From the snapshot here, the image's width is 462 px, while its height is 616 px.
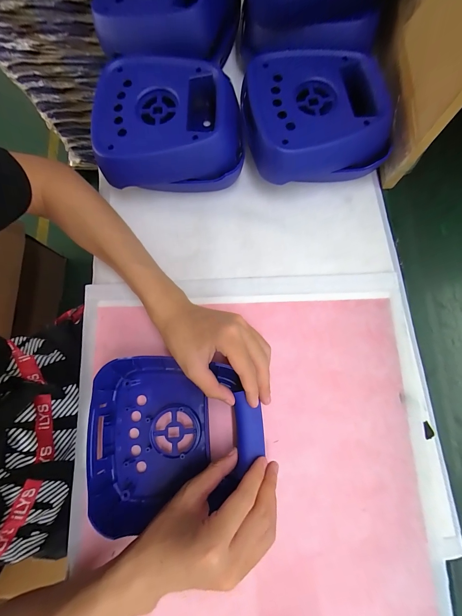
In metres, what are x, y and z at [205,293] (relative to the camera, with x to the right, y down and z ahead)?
(-0.033, -0.019, 0.335)

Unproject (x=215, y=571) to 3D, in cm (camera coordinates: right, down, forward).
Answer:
(-1.1, 19.5, 19.2)

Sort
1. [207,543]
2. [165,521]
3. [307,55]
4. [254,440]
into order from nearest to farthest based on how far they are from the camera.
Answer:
[207,543] < [165,521] < [254,440] < [307,55]

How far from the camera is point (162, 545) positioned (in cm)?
21.2

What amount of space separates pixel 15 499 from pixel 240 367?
0.362 metres

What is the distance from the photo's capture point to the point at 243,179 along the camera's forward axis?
35.5 centimetres

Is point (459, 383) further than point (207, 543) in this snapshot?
Yes

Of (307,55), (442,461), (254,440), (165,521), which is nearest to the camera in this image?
(165,521)

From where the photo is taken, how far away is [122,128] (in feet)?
1.008

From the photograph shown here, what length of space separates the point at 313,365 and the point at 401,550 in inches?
8.27

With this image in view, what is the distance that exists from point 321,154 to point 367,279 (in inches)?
6.46

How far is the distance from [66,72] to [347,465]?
120.3 centimetres

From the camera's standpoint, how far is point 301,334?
323 mm

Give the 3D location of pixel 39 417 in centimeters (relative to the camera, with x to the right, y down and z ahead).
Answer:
(-26.9, 15.4, 36.6)

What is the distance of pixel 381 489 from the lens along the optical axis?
0.291 metres

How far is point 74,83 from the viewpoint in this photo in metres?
0.824

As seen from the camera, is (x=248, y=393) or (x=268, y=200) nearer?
(x=248, y=393)

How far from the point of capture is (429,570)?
0.895 feet

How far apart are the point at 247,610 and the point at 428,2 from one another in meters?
0.681

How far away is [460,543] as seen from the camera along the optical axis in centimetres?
28.1

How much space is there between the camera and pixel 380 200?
0.370 metres

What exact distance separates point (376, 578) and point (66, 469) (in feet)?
1.268
